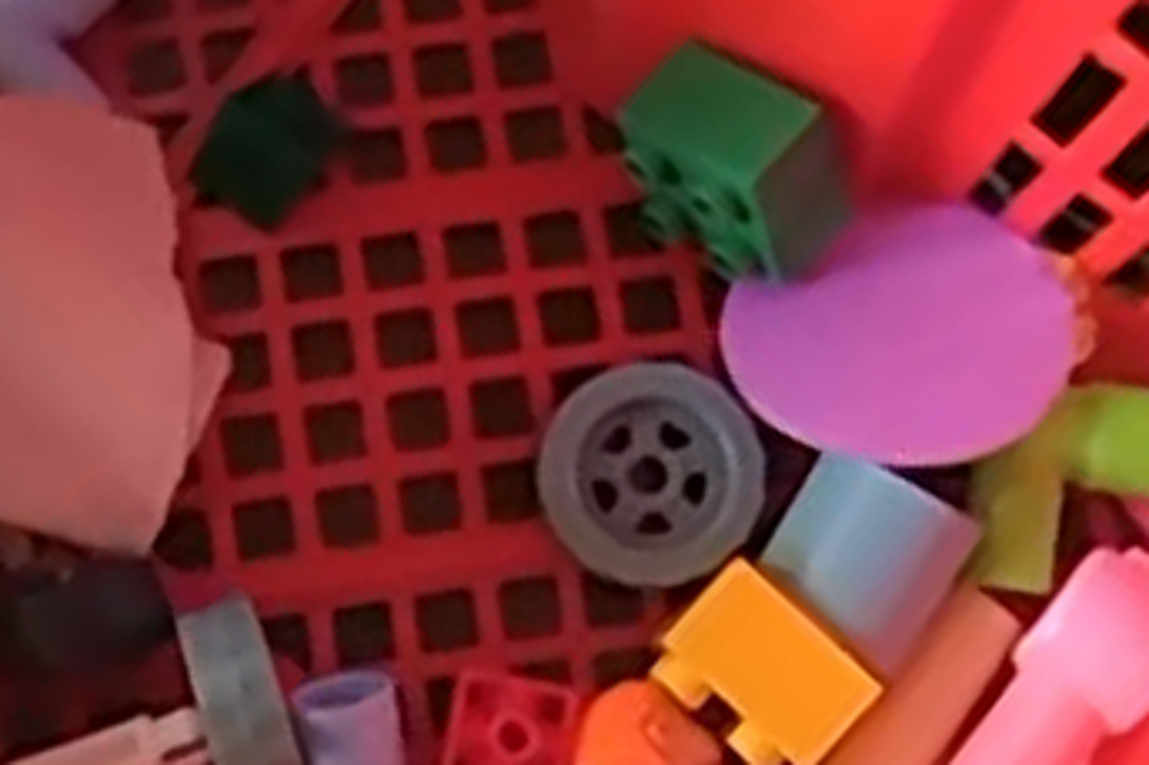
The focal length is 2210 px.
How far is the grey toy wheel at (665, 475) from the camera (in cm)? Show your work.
Opposite edges: (535, 475), (767, 475)
True size ≈ 4.1 cm
Size in the image = 767 − 535 = 232 px
Distance = focal length × true size ÷ size in the image = 2210 × 4.1 ÷ 232 = 39.1 cm
